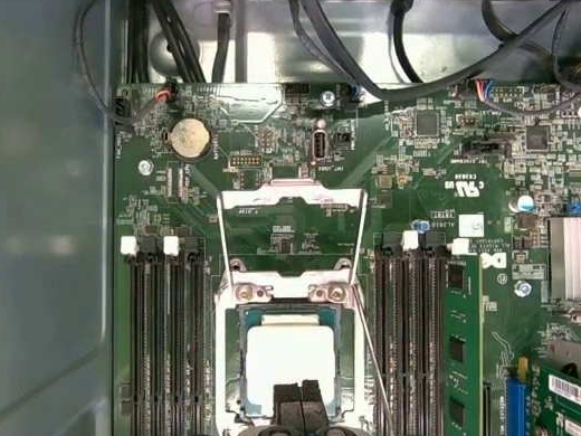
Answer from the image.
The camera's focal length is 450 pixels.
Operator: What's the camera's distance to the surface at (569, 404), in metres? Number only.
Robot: 0.190
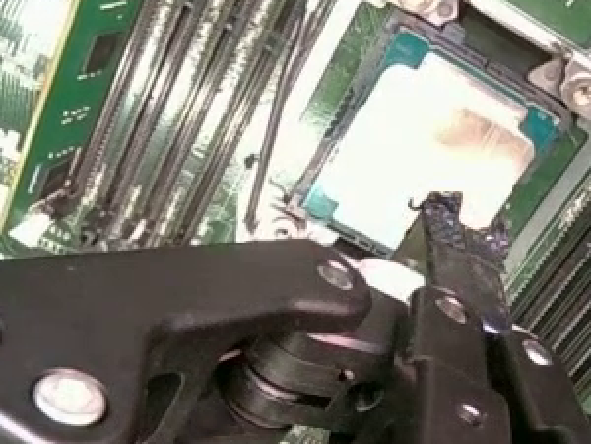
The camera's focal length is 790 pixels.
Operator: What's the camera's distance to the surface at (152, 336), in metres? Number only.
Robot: 0.085
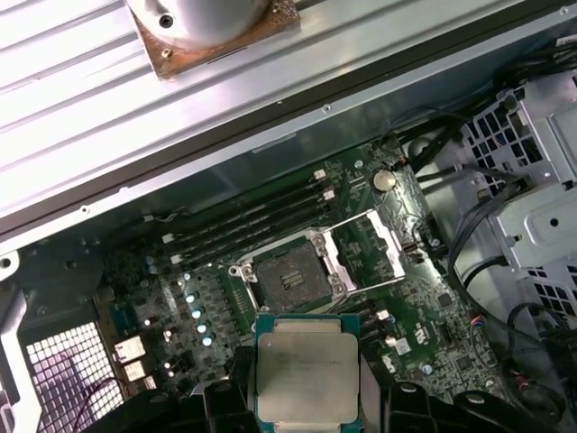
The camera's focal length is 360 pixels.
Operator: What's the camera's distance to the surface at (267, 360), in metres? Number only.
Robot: 0.150
